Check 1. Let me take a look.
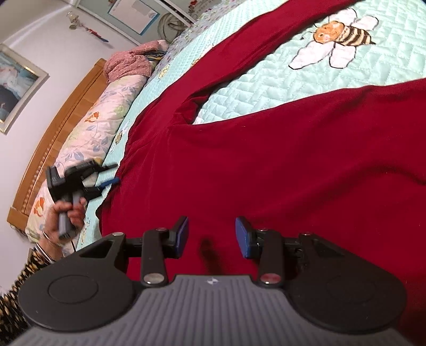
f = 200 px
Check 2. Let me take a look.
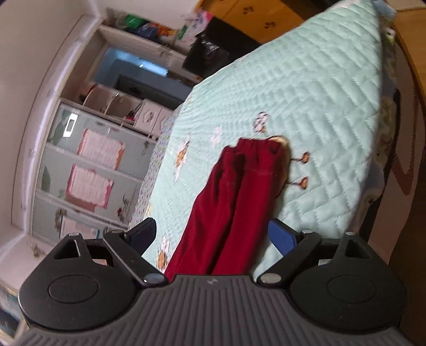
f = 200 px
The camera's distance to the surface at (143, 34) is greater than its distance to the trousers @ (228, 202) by 71.0 inches.
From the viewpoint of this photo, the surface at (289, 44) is 9.6 inches away.
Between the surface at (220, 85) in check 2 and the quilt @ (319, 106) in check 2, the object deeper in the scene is the surface at (220, 85) in check 2.
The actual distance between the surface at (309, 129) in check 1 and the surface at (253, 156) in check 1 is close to 2.1 inches.
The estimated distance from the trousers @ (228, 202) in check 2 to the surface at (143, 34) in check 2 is 110.0 inches.
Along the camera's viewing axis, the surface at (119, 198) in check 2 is 94.9 inches out.
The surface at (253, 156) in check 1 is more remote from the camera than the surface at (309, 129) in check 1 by 1.4 inches.
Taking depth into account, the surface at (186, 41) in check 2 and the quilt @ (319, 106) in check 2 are 85.8 inches apart.
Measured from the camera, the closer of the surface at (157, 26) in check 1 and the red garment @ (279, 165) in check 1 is the red garment @ (279, 165) in check 1.
